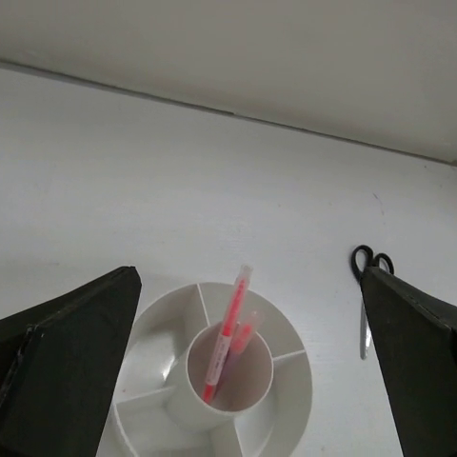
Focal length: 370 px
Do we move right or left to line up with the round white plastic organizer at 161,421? left
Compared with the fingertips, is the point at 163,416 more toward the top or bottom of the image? bottom
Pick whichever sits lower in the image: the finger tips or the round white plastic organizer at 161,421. the round white plastic organizer at 161,421
